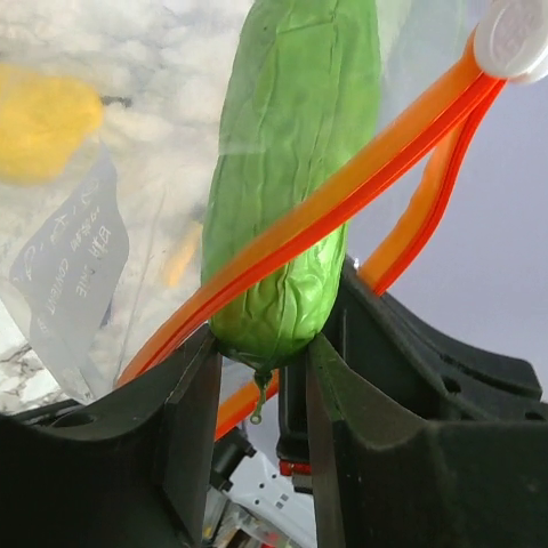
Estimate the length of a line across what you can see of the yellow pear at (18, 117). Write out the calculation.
Physical span ≈ 7.8 cm
Edges: (5, 182), (29, 70)
Span in the image = √((29 - 5)² + (182 - 70)²) = 115 px
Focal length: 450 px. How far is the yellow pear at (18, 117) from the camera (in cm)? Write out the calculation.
Distance from the camera = focal length × physical span / span in the image = 450 × 7.8 / 115 = 30.5 cm
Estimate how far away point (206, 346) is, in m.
0.118
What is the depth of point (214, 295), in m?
0.120
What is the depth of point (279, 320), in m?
0.121
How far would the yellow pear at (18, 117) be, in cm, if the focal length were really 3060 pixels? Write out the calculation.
Distance from the camera = focal length × physical span / span in the image = 3060 × 7.8 / 115 = 207.5 cm
